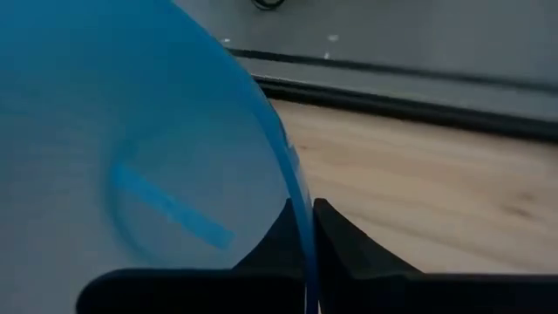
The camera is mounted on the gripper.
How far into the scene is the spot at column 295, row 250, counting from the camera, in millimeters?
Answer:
Estimated at 65 mm.
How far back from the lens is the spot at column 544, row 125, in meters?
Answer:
Somewhere near 0.285 m.
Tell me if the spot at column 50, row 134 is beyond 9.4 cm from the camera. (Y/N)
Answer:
Y.
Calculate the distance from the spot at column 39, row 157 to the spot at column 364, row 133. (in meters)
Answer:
Around 0.290 m, point to point.
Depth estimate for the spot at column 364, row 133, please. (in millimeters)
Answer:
About 330 mm from the camera.
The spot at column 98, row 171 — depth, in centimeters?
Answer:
Somewhere near 15.2 cm.
